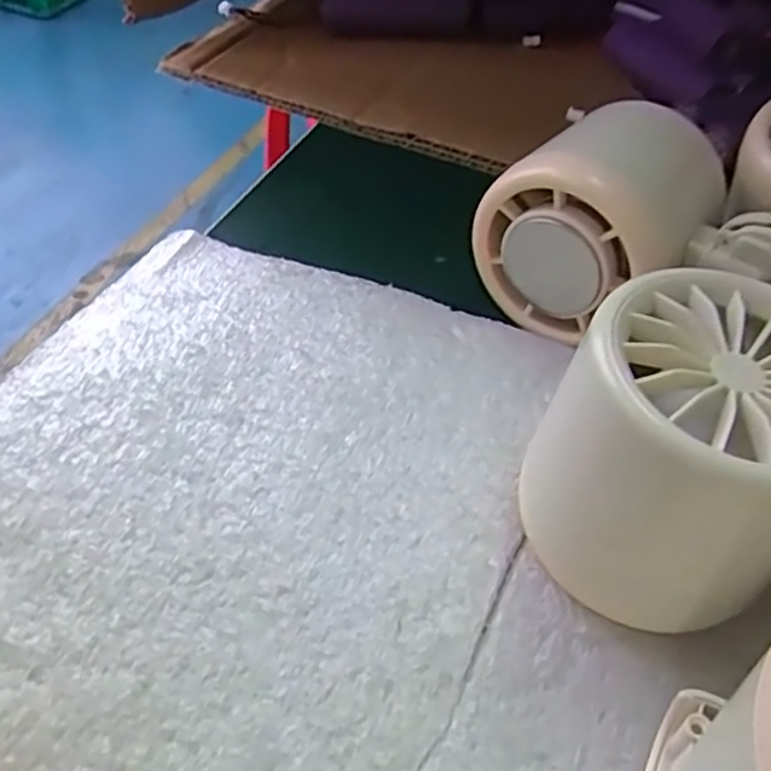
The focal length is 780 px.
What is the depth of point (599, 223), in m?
0.202
